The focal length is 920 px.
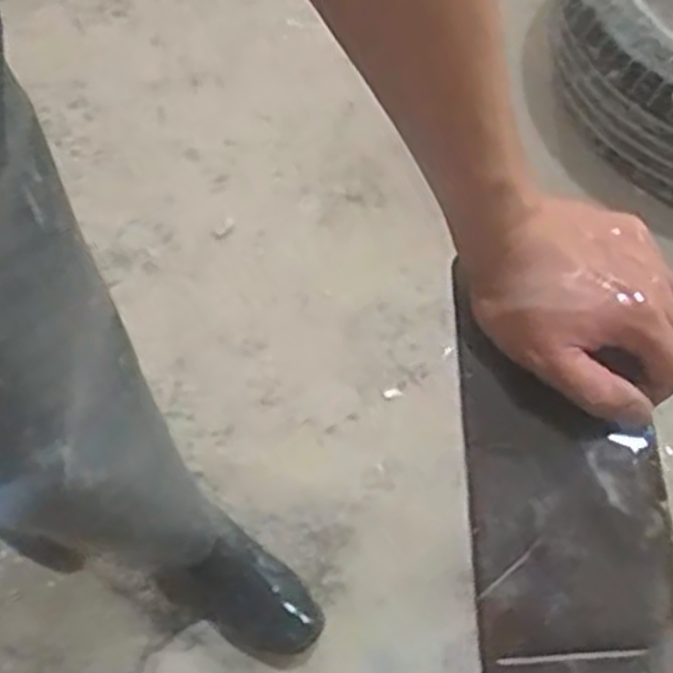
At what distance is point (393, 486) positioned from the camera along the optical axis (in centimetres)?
120.3

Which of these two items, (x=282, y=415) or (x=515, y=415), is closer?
(x=515, y=415)

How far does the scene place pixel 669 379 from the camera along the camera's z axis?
1.464 ft

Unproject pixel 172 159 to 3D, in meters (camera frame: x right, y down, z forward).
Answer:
(-0.256, -0.281, 1.484)

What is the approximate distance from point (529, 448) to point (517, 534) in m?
0.041

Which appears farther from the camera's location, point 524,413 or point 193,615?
point 193,615

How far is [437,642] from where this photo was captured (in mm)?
1095

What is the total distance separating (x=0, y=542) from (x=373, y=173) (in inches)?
29.27

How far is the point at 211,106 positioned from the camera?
1530 millimetres

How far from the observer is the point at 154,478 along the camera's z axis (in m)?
0.895

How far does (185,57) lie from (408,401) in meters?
0.742

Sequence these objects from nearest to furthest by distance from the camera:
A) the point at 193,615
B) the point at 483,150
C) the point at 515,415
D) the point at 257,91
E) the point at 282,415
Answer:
1. the point at 483,150
2. the point at 515,415
3. the point at 193,615
4. the point at 282,415
5. the point at 257,91

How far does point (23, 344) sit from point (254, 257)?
29.53 inches

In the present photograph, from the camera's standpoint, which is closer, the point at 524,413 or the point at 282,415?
the point at 524,413

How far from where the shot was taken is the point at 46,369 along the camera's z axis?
2.304 feet

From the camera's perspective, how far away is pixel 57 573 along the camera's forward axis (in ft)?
3.922

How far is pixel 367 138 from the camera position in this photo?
1.473 metres

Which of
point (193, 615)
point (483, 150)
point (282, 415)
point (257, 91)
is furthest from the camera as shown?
point (257, 91)

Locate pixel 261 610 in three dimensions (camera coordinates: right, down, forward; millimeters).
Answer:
(-83, 315, 1081)

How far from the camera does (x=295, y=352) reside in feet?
4.298

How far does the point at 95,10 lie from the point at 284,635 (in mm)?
1205

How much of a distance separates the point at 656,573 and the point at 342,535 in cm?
80.2

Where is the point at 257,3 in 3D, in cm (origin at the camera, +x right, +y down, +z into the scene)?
(-13.4, -58.1, 160.6)
